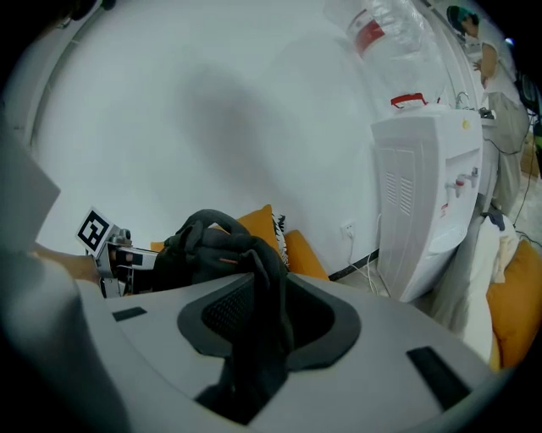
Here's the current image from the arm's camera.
Prompt: Is it the point at <244, 156> or the point at <235, 215> that's closer to the camera?
(A) the point at <235, 215> (B) the point at <244, 156>
Response: B

Prompt: Depth to the point at <250, 141>, please.
(A) 39.6 cm (B) 8.8 cm (C) 18.7 cm
Response: A

Prompt: What distance separates the point at <171, 178> from the camera?
(A) 12.8 cm (B) 7.2 cm (C) 40.6 cm (D) 22.8 cm
Response: C

Prompt: Report the depth value at the point at <337, 107>.
(A) 77.2 cm (B) 162.9 cm (C) 36.6 cm (D) 343.7 cm
Response: C

Prompt: Estimate how far from the lens the point at <191, 129> is.
(A) 35.4 cm (B) 4.9 cm (C) 9.5 cm (D) 18.3 cm
Response: A

Prompt: What's the distance between the point at <172, 168> and the point at <250, 141>?
(A) 60.1 cm (B) 31.0 cm
Response: B

